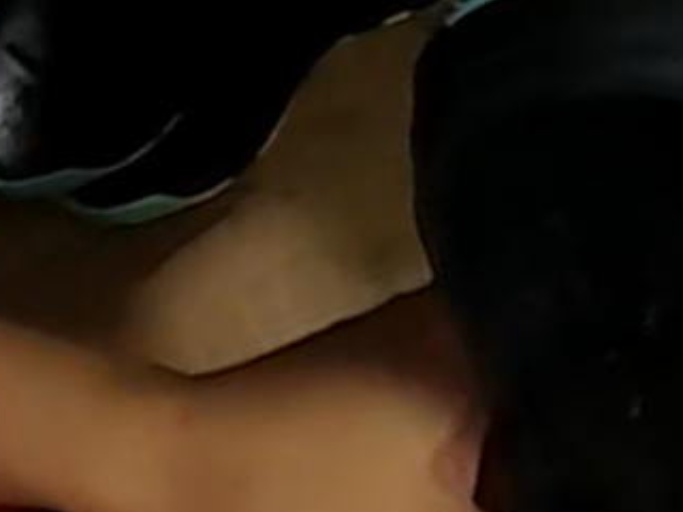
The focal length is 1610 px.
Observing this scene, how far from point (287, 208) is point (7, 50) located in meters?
0.139

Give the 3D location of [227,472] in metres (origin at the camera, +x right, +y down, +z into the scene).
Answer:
(-0.024, 0.045, 0.346)

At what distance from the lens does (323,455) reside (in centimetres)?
34.2

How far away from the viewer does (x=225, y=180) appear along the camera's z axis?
66.9 cm

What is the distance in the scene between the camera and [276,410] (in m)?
0.347

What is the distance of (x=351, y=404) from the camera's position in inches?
13.55

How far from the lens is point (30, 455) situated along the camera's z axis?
358 millimetres

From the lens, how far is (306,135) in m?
0.692

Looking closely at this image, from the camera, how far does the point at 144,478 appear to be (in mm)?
350

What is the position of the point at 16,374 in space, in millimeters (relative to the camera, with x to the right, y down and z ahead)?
(-73, 26, 363)

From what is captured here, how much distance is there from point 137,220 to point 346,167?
100 millimetres

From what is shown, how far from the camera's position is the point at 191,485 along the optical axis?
1.140 feet

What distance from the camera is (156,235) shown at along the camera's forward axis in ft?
2.253

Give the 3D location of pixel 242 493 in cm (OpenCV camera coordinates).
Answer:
(-2.1, 5.0, 34.5)

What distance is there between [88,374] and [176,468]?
0.106 ft
